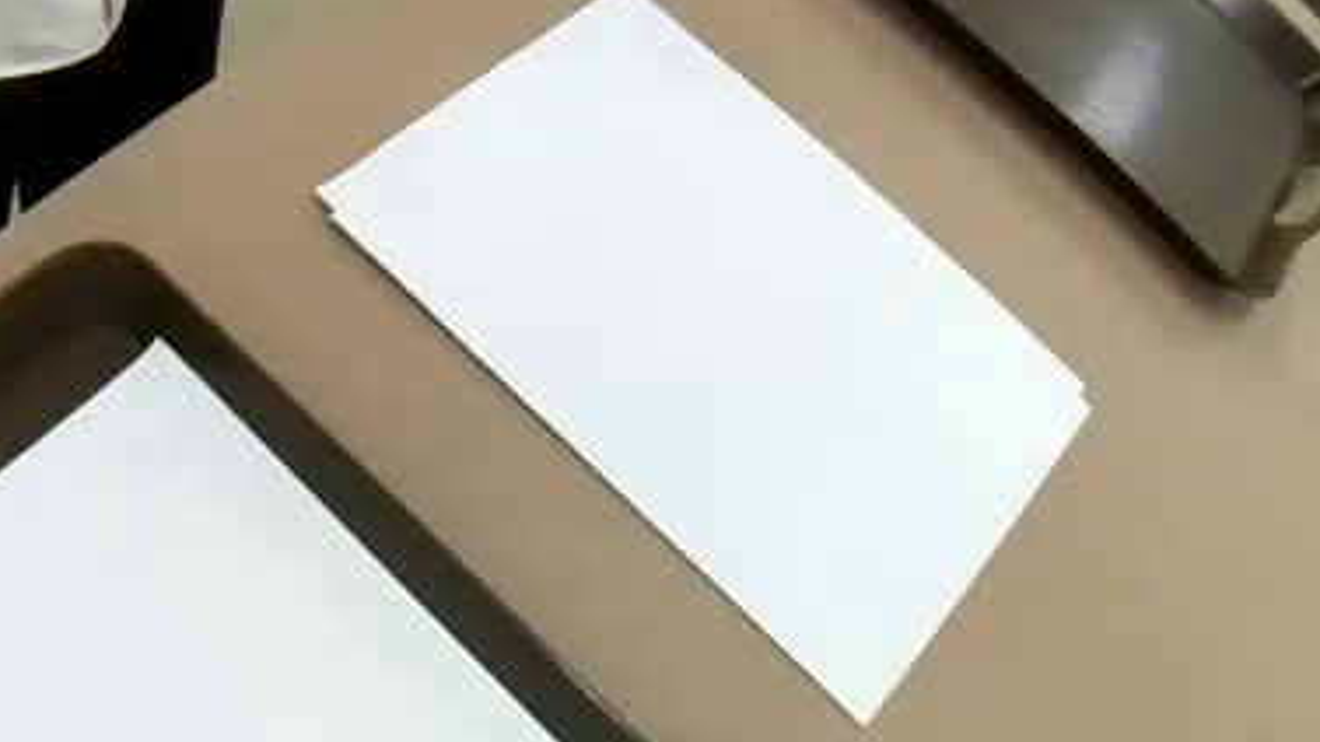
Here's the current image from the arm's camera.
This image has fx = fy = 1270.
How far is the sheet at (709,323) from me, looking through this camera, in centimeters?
Roughly 52.8 cm.
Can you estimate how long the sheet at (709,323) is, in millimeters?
Roughly 310 mm.
